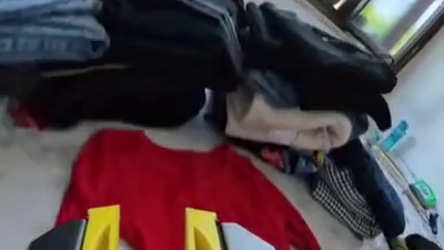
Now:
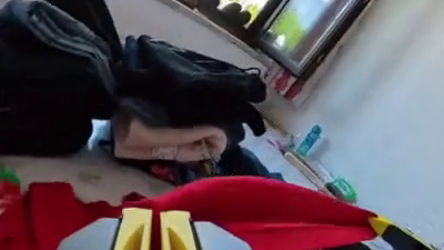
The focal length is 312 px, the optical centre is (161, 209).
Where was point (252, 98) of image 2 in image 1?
[383, 88]
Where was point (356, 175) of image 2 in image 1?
[438, 178]
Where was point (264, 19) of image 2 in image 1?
[356, 2]
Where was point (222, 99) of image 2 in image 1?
[357, 85]
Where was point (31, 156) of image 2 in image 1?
[136, 124]
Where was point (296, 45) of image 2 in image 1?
[386, 32]
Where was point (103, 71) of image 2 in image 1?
[231, 37]
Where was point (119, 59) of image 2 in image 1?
[245, 26]
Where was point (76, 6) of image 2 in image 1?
out of view
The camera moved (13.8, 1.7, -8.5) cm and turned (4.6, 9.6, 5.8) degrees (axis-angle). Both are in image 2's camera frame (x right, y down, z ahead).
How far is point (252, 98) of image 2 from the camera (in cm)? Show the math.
Same point in image 1: (383, 88)
Lens distortion: too large to triangulate
Estimated depth: about 76.5 cm
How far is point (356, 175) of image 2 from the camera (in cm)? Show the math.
Same point in image 1: (438, 178)
Lens distortion: too large to triangulate
Estimated depth: about 200.5 cm
